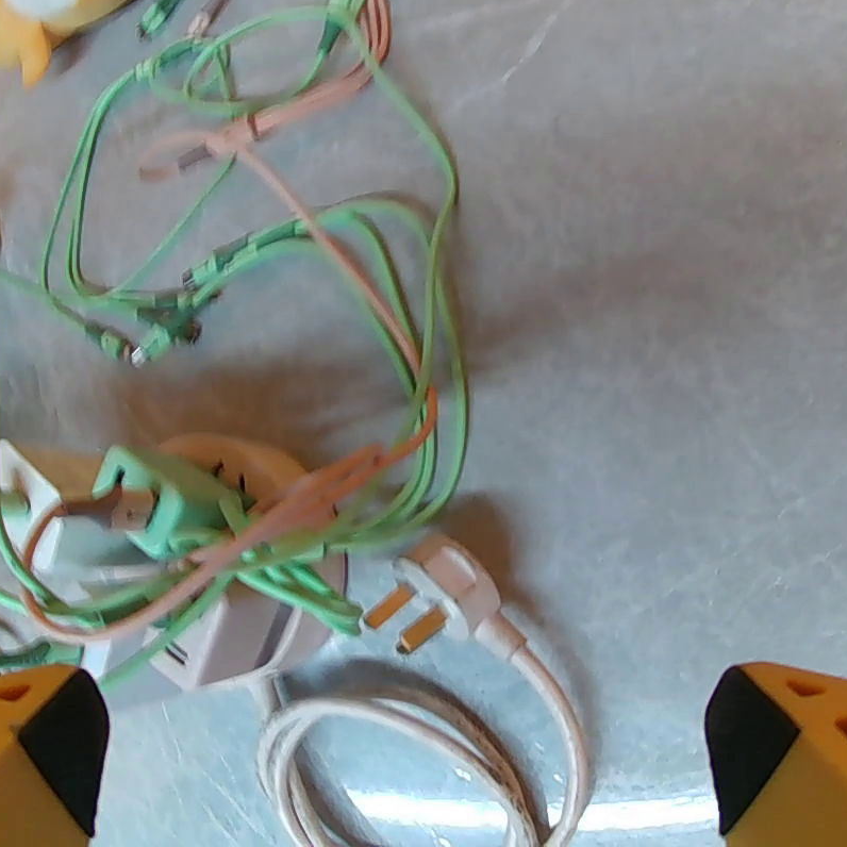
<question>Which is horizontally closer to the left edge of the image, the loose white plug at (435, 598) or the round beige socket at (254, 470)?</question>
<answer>the round beige socket</answer>
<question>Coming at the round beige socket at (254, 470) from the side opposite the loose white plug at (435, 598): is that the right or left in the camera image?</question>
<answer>left</answer>
